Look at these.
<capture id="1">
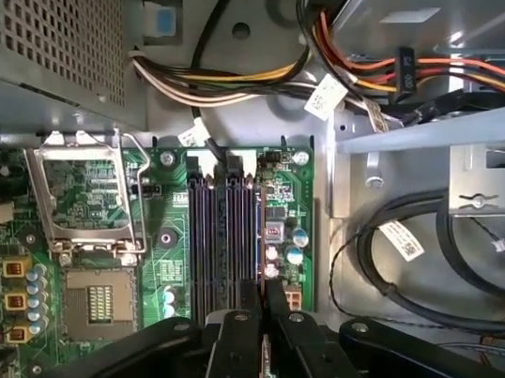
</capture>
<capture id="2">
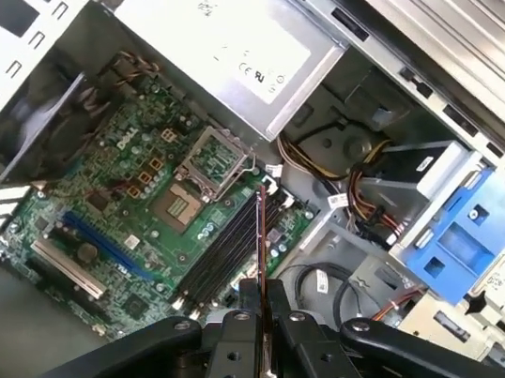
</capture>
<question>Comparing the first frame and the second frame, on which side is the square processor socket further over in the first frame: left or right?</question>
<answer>left</answer>
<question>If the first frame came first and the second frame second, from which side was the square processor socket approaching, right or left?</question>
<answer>left</answer>
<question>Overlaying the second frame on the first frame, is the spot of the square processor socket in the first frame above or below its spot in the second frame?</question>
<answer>below</answer>
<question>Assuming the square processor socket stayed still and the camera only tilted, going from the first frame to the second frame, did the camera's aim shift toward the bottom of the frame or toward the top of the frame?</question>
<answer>toward the bottom of the frame</answer>
